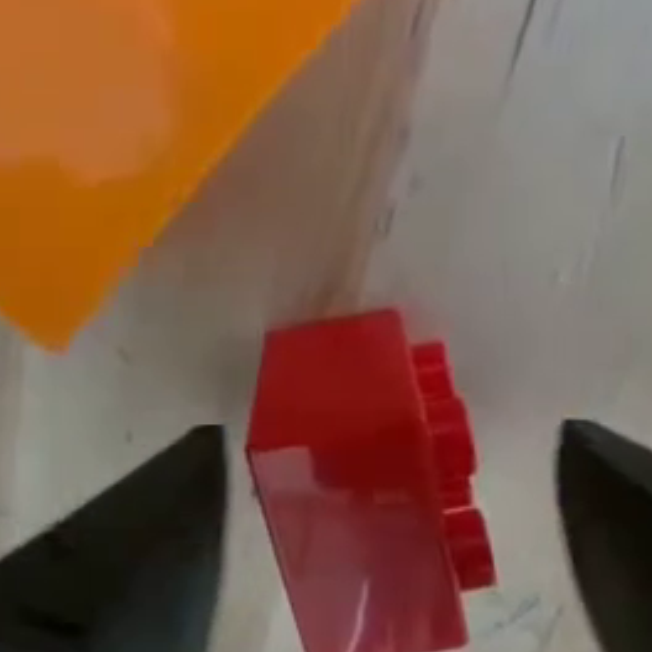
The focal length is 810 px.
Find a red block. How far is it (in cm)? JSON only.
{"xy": [361, 435], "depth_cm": 8.5}
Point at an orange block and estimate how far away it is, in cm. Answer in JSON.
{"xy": [20, 55], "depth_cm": 6.9}
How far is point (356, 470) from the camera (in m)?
0.09
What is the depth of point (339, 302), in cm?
11.2
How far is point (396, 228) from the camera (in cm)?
10.8
